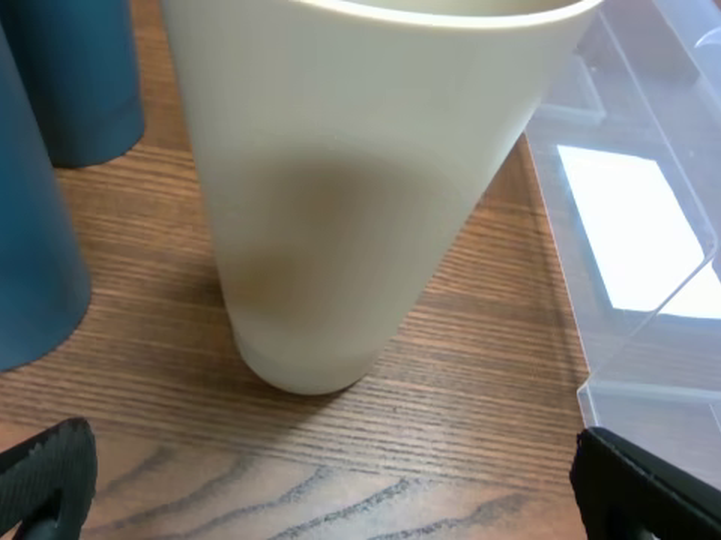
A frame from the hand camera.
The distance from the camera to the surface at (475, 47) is 7.1 cm.
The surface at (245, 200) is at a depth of 10.7 cm.
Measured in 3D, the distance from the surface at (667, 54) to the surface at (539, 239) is 12.0 cm.
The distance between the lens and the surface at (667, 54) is 18.0 cm.
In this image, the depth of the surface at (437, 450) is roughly 20.3 cm.
